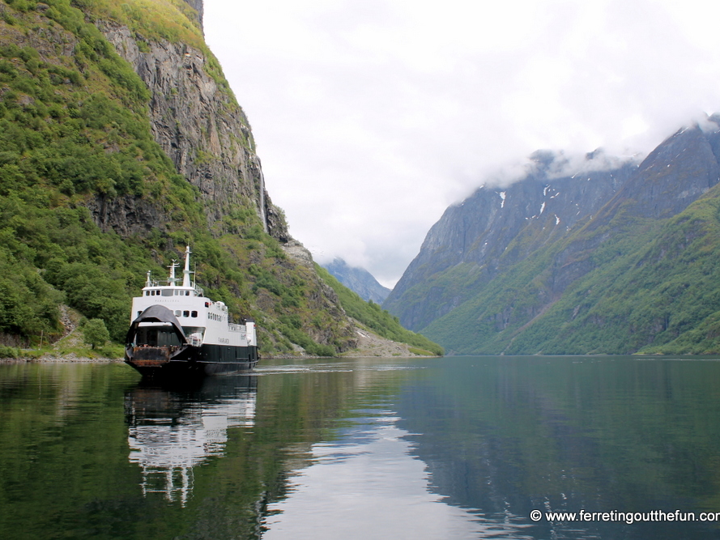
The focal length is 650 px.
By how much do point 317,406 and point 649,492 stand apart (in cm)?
2643

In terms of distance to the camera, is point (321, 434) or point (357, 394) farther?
point (357, 394)

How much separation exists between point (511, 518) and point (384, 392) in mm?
42218

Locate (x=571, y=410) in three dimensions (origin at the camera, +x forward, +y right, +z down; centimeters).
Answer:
(4269, 1381, 918)

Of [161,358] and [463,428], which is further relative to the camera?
[161,358]

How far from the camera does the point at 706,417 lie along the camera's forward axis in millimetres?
37664

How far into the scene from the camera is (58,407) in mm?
37926

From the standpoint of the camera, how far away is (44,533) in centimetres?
1448

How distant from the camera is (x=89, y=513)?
16025 millimetres

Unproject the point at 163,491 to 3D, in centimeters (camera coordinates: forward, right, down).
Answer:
(1819, -556, 628)

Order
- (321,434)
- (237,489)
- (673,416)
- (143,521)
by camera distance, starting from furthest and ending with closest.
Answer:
(673,416), (321,434), (237,489), (143,521)

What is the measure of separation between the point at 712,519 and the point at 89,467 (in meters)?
18.4

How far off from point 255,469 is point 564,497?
32.0 ft

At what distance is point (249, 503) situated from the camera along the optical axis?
56.9ft

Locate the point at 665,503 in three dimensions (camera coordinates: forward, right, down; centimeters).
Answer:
(1832, 854, 655)

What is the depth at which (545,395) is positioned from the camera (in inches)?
2192

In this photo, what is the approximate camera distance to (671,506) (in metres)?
18.1

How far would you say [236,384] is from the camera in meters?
65.1

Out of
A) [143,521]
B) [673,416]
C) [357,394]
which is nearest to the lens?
[143,521]

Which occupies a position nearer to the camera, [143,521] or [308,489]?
[143,521]

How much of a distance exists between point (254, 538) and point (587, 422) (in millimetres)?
26167

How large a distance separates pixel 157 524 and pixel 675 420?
3077 centimetres

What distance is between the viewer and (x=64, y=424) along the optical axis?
30724 mm
